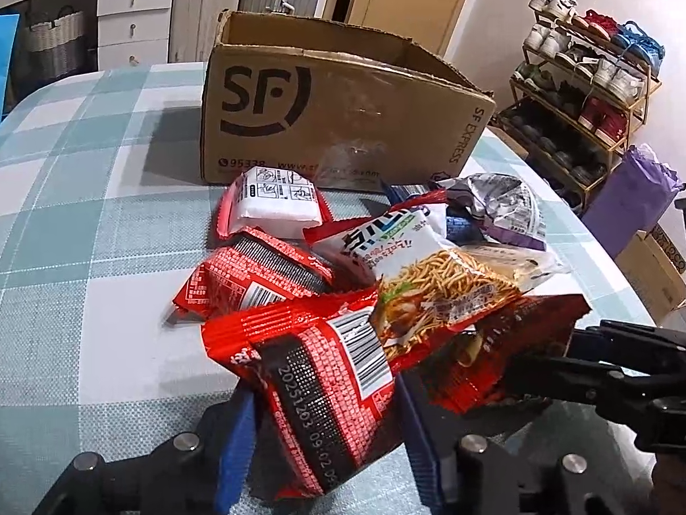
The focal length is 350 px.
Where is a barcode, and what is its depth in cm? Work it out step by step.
Pixel: (358, 337)
Opposite edges: (348, 314), (381, 388)
Size in pixels = sqrt((381 - 348)**2 + (388 - 314)**2) = 81 px
Actual size ~ 2.6 cm
Depth = focal length * actual size / size in pixels = 350 * 2.6 / 81 = 11.2 cm
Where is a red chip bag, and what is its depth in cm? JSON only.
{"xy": [314, 353], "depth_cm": 10.2}
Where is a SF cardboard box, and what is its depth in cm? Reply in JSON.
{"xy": [336, 104], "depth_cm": 25.3}
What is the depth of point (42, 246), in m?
0.22
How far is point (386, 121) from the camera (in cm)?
27.5
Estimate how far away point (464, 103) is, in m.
0.28
